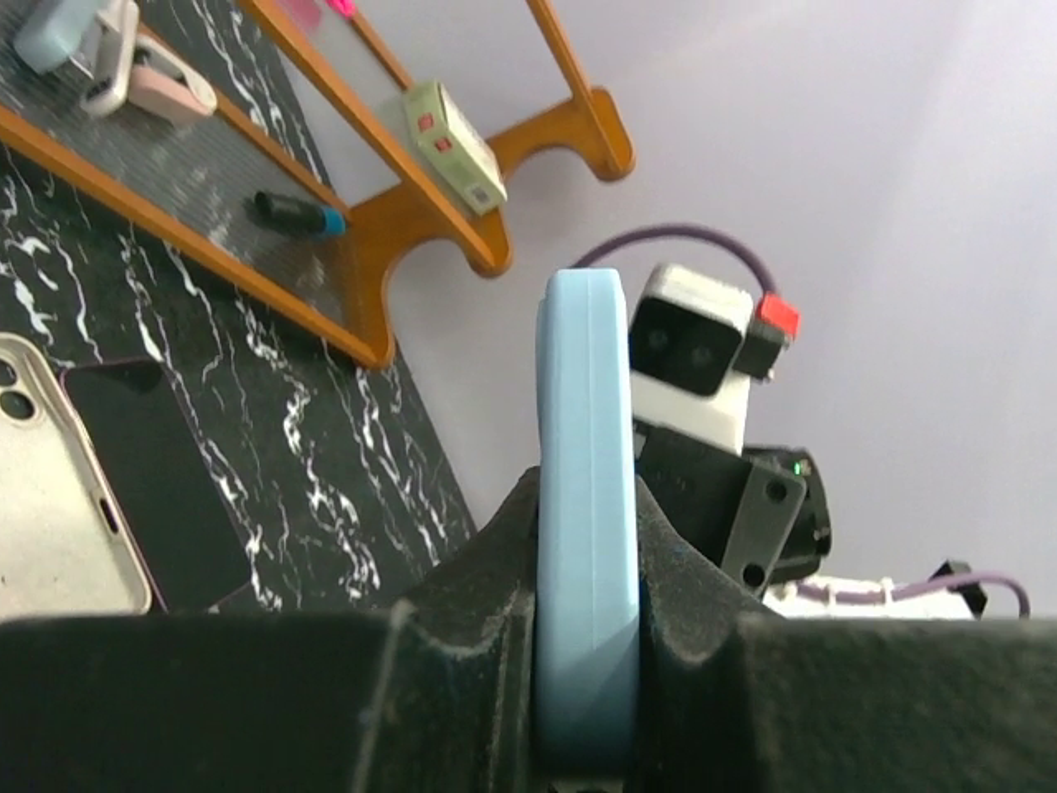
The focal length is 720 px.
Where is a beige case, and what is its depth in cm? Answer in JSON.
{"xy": [9, 488], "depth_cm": 31.6}
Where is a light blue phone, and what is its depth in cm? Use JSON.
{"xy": [587, 527], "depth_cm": 9.0}
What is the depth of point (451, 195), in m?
0.614
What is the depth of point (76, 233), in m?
0.411
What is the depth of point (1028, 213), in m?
0.693
